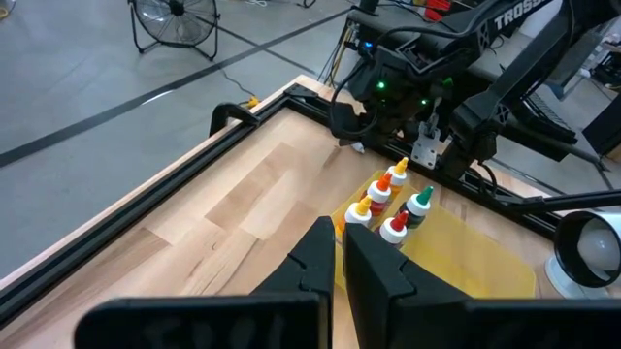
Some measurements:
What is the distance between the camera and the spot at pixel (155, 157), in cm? Looks like 162.4 cm.
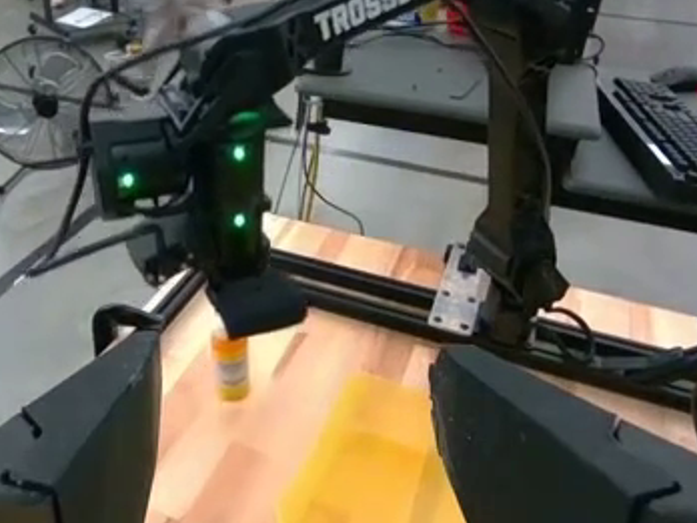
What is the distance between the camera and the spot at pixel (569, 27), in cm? Looks like 54.1 cm.
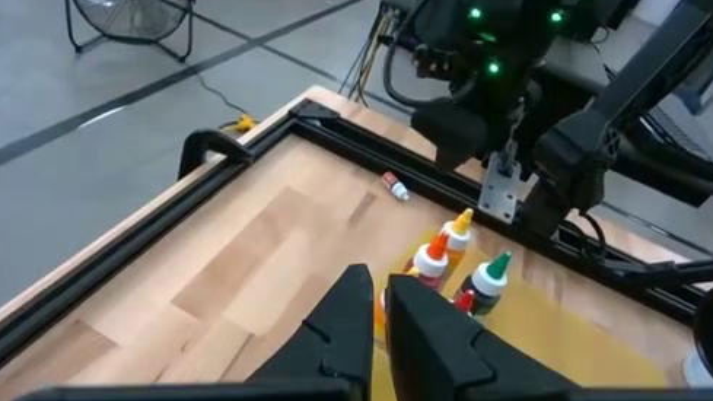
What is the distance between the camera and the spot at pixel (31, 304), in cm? Looks like 34.1 cm.
